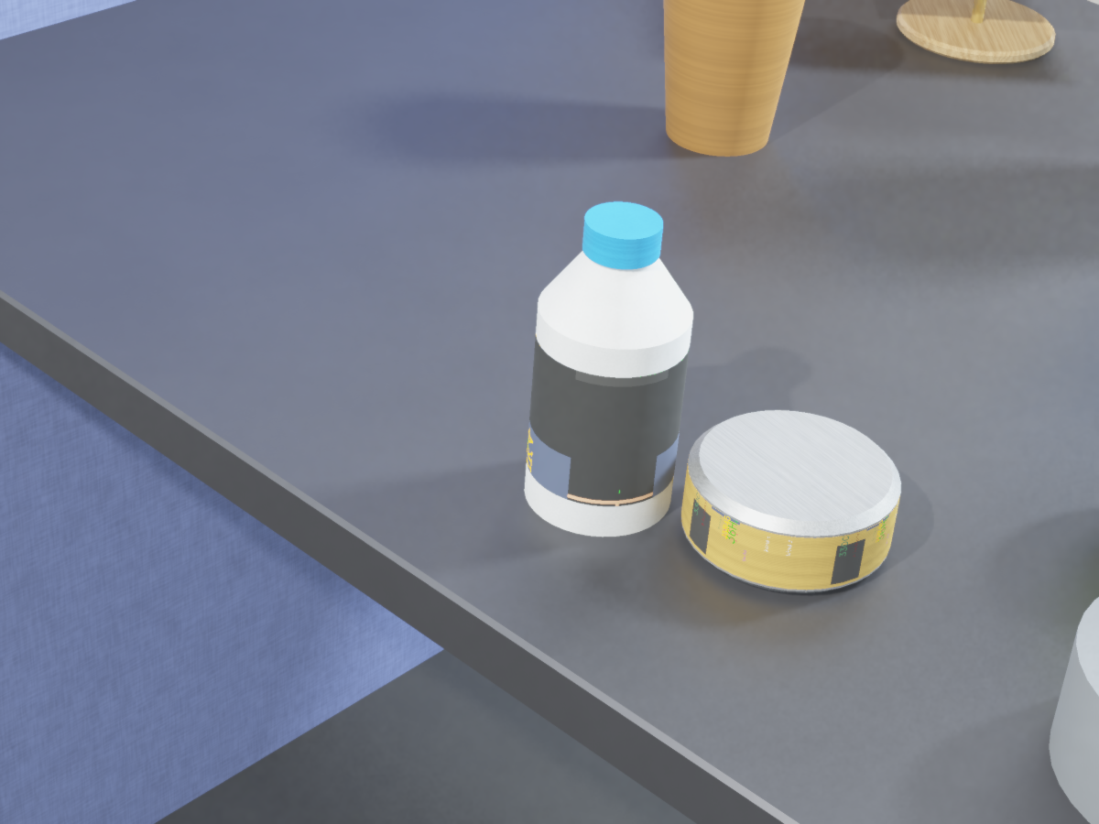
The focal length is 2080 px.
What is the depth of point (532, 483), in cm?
84.5
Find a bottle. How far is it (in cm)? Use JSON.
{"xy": [608, 380], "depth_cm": 79.7}
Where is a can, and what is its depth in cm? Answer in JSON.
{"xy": [790, 501], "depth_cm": 80.6}
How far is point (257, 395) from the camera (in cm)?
90.7
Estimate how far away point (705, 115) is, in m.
1.120
